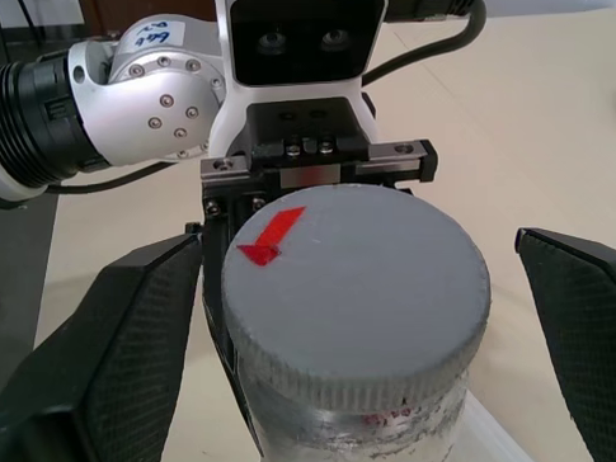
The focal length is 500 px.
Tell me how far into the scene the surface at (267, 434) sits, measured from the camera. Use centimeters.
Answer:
9.3
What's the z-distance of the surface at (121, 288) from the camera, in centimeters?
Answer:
7.4
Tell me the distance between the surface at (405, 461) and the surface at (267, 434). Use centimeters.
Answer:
2.5
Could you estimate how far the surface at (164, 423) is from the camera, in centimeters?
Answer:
8.1
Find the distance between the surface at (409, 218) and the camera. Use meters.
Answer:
0.096
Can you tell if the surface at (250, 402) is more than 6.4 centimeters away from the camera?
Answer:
yes
